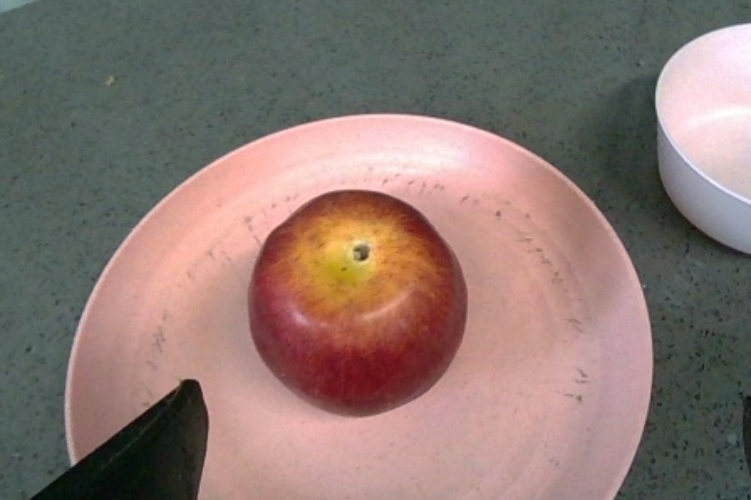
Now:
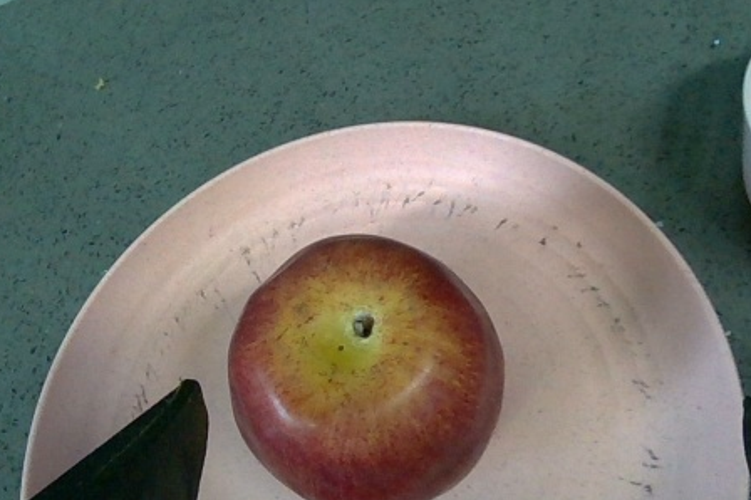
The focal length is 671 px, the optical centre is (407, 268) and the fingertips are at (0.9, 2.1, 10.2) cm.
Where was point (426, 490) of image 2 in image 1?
[407, 386]
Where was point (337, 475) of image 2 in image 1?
[340, 365]
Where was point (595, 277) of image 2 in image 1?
[540, 241]
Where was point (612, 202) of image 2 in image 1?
[554, 179]
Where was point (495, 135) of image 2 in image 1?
[460, 126]
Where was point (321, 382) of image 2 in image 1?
[330, 291]
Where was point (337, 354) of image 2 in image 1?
[342, 273]
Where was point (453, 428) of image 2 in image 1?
[429, 330]
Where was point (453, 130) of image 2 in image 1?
[426, 121]
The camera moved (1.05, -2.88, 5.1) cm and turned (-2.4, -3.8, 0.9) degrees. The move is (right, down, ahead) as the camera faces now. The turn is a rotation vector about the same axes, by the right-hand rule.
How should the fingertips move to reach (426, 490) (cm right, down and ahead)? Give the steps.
Match in image 1: (407, 386)
Lens distortion: small
Without the rotation = (407, 386) rotated by (2.4, 3.8, -0.9) degrees = (453, 357)
Disparity in y = 357 − 490 = -133 px
Pixels from centre = 357 − 268 = 89 px
Depth = (focal length × move down − pixels from centre × move ahead) / disparity = (671 × (-2.88) − 89 × 5.1) / (-133) = (-1932.48 − 453.9) / (-133) = -2386.38 / (-133) = 17.9 cm
Right of the camera = (x − centre x) × depth / focal length = (426 − 407) × 17.9 / 671 = 0.5 cm
Down from the camera = (y − centre y) × depth / focal length = (490 − 268) × 17.9 / 671 = 5.9 cm
Offset = (right, down, depth) − fingertips = (0.5, 5.9, 17.9) − (0.9, 2.1, 10.2) = (-0.4, 3.8, 7.7) cm
Is that point where the fingertips would close? no
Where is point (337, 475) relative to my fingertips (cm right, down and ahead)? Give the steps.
Match in image 1: (340, 365)
Lens distortion: small
Without the rotation = (340, 365) rotated by (2.4, 3.8, -0.9) degrees = (386, 337)
Disparity in y = 337 − 475 = -138 px
Pixels from centre = 337 − 268 = 69 px
Depth = (focal length × move down − pixels from centre × move ahead) / disparity = (671 × (-2.88) − 69 × 5.1) / (-138) = (-1932.48 − 351.9) / (-138) = -2284.38 / (-138) = 16.6 cm
Right of the camera = (x − centre x) × depth / focal length = (337 − 407) × 16.6 / 671 = -1.7 cm
Down from the camera = (y − centre y) × depth / focal length = (475 − 268) × 16.6 / 671 = 5.1 cm
Offset = (right, down, depth) − fingertips = (-1.7, 5.1, 16.6) − (0.9, 2.1, 10.2) = (-2.6, 3.0, 6.4) cm
Is that point where the fingertips would close? no
